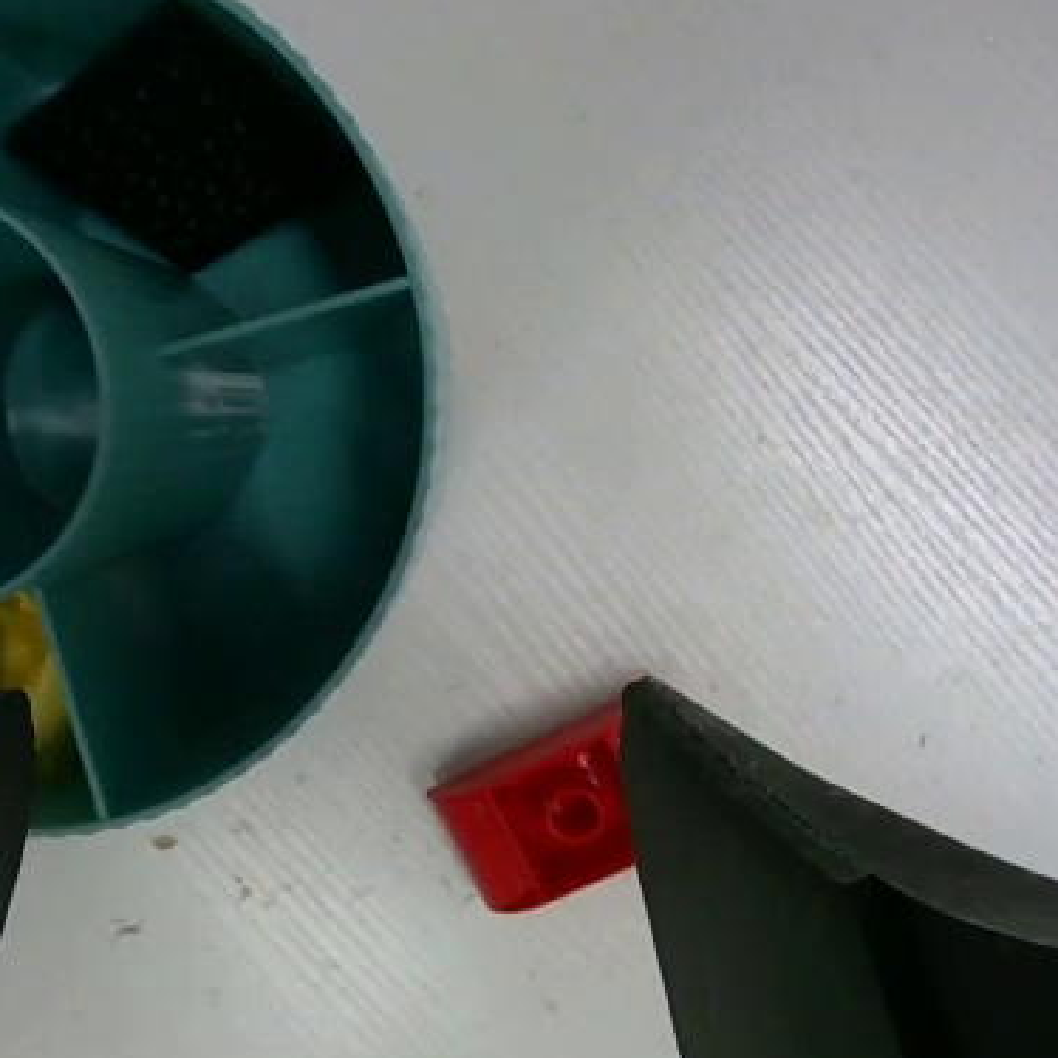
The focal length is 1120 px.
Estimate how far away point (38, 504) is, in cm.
24.2
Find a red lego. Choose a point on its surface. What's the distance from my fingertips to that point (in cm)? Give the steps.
Where the fingertips would meet: pixel (325, 711), depth ≈ 14.9 cm
Red lego: pixel (538, 818), depth ≈ 25.4 cm
Forward = object depth − fingertip depth = 25.4 − 14.9 = 10.5 cm
Right of the fingertips ≈ 4.5 cm
Down from the fingertips ≈ 3.8 cm
Straight-line distance = √(forward² + right² + down²) = √(10.5² + 4.5² + 3.8²) = 12.0 cm
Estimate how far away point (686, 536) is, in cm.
26.1
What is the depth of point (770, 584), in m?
0.26
